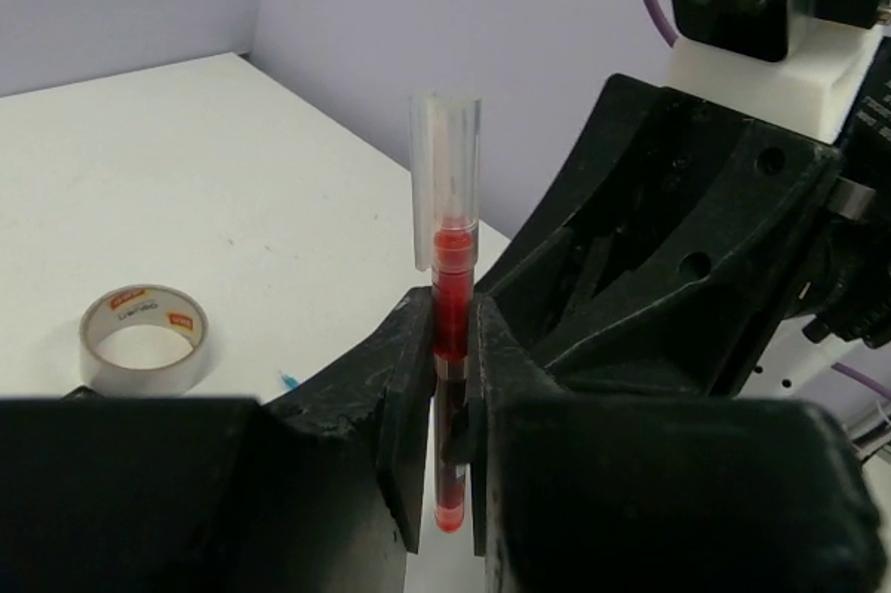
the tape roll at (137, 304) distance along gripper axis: 17.0cm
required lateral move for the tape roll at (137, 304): Left
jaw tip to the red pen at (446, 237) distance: 3.0cm
